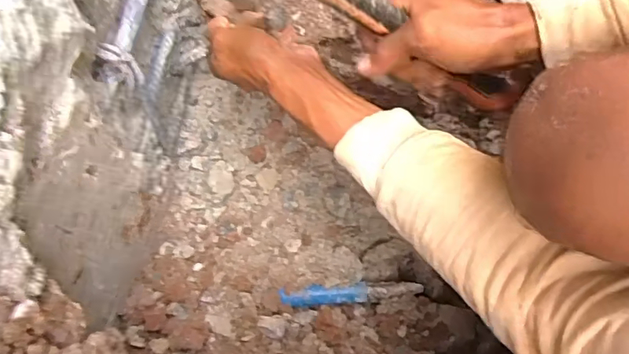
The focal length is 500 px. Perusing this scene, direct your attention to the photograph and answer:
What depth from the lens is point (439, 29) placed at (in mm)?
335

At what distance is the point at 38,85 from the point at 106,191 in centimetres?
11.0

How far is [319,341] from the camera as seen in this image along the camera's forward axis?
468mm

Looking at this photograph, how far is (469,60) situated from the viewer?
1.137 ft

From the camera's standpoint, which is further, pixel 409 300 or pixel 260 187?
pixel 260 187

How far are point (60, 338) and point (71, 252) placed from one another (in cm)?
8.8

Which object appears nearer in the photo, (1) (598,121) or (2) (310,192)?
(1) (598,121)

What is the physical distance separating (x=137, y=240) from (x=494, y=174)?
324 mm

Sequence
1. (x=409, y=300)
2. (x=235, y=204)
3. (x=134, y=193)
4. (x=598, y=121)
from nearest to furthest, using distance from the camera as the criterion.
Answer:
(x=598, y=121)
(x=134, y=193)
(x=409, y=300)
(x=235, y=204)

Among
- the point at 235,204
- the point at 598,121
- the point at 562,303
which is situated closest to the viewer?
the point at 598,121

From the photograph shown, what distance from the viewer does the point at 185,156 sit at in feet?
1.881

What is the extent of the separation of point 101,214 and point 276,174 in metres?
0.207

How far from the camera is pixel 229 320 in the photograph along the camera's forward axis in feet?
1.528

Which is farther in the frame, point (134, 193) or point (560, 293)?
point (134, 193)

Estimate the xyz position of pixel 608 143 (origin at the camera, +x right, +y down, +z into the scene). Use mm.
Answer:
(120, -14, 206)

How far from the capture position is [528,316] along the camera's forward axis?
282mm

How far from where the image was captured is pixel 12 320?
249mm

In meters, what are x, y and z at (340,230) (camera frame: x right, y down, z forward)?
(0.026, 0.054, 0.505)

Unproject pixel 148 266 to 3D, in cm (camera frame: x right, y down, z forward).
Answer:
(-16.6, 9.0, 50.6)

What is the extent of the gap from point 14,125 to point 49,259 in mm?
107

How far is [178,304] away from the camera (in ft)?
1.557

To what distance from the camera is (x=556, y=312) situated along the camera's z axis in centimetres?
27.1

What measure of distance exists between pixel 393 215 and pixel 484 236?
7.1 centimetres
